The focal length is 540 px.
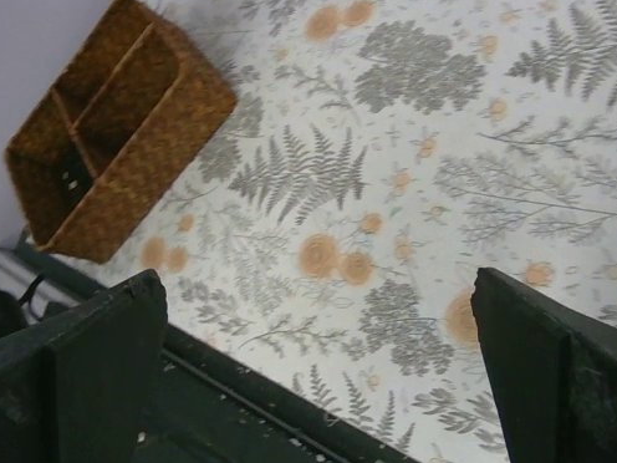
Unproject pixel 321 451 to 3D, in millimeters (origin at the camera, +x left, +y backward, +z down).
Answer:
(-11, -433, 174)

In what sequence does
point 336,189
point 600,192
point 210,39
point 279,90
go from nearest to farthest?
point 600,192
point 336,189
point 279,90
point 210,39

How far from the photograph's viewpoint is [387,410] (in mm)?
408

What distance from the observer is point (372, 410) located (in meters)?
0.414

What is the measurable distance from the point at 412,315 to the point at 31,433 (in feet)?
1.158

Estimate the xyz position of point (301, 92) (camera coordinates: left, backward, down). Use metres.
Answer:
(0.007, -0.527, -0.137)

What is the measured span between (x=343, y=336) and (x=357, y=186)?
12.8cm

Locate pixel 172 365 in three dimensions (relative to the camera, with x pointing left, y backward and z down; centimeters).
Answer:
(13.4, -54.0, 13.2)

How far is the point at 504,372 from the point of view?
0.124 metres

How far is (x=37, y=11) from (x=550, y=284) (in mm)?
760

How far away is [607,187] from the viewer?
1.166 ft

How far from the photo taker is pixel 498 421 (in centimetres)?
36.3

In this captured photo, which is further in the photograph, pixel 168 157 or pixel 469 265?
pixel 168 157

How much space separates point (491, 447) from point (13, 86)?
29.88 inches

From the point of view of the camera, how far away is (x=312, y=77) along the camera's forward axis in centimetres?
52.2

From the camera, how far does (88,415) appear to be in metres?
0.102

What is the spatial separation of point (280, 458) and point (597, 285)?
27.9 cm

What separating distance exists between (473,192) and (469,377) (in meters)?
0.136

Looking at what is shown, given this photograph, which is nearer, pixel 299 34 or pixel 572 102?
pixel 572 102

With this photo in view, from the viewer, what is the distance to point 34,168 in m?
0.682

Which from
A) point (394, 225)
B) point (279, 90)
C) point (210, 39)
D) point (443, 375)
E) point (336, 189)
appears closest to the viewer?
point (443, 375)

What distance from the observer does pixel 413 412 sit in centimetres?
39.6

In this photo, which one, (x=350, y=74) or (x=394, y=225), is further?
(x=350, y=74)
